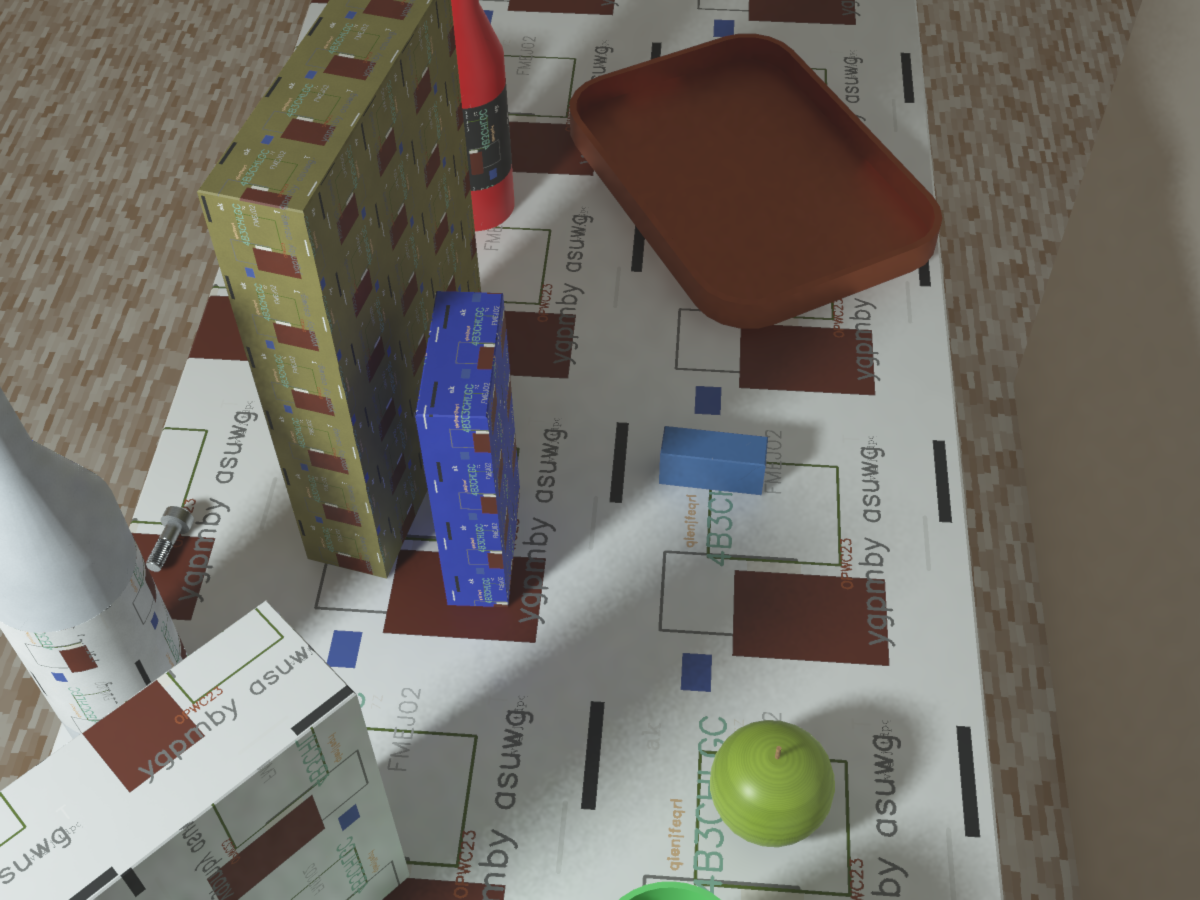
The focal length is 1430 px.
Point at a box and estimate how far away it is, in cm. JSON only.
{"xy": [348, 261], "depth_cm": 71.2}
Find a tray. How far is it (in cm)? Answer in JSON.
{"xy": [753, 179], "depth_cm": 110.8}
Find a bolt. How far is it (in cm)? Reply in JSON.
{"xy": [174, 527], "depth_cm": 89.5}
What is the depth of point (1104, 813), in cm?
154.1
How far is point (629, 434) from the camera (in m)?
0.96
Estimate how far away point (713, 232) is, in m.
1.07
